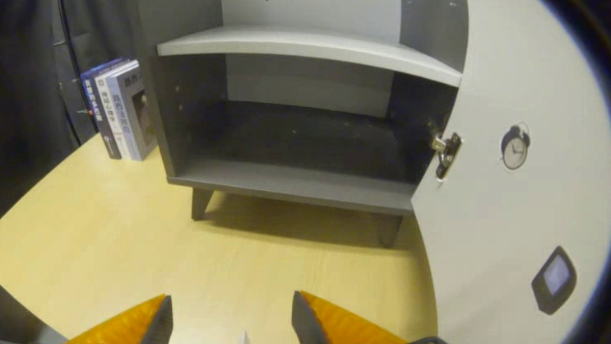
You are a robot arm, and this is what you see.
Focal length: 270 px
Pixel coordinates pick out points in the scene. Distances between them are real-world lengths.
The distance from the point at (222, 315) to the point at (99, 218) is 13in.
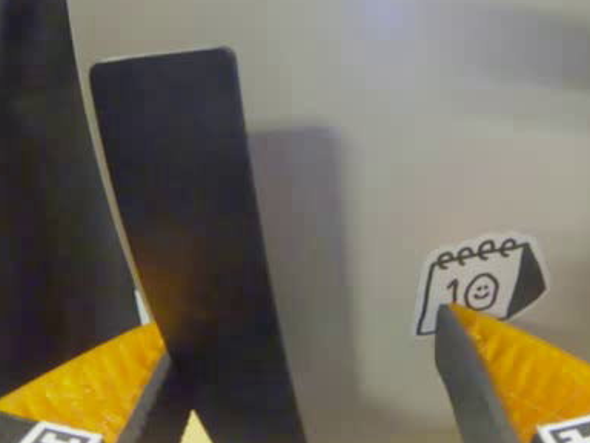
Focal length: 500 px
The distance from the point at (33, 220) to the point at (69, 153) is 7in.
